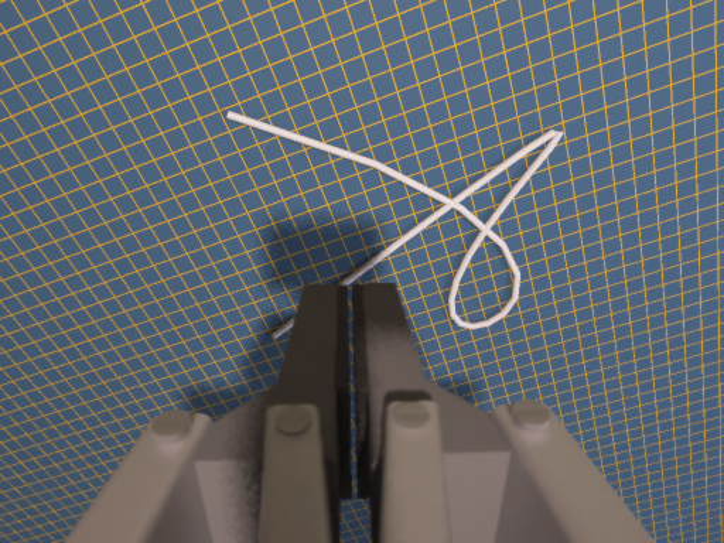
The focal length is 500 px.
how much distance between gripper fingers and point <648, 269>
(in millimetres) 194mm
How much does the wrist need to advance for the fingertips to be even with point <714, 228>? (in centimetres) 12.0cm
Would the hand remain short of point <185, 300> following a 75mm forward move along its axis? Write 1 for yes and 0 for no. 1
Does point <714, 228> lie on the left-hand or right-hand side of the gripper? right
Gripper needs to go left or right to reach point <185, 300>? left
